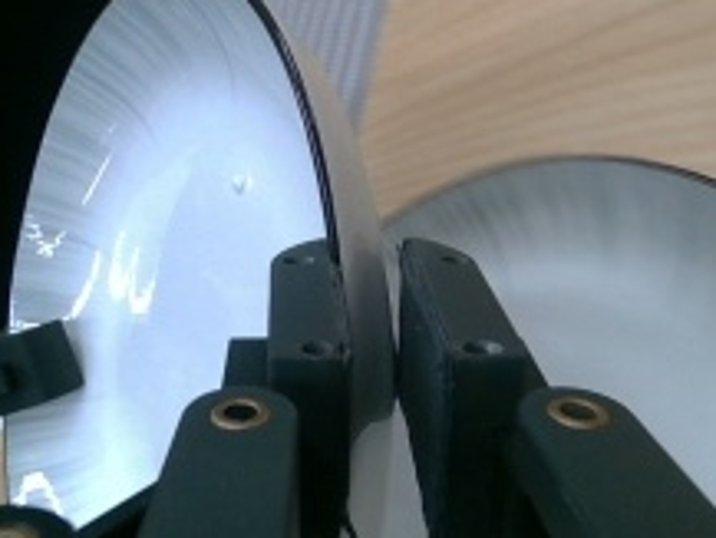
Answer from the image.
Question: Which one is more in the foreground, point (664, 354) or point (447, 146)?
Answer: Point (664, 354).

Question: Depth reading at the plate located at (173, 272) in m?
Answer: Approx. 0.187 meters.

Question: How far does the camera sit from point (143, 150) in m?
Answer: Approx. 0.190 meters.

Question: I'd like the distance from the camera to point (598, 493). Answer in m.
Answer: Approx. 0.060 meters.

